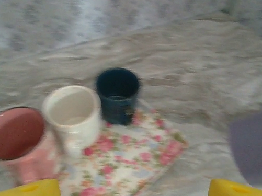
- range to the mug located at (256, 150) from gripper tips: 7 inches
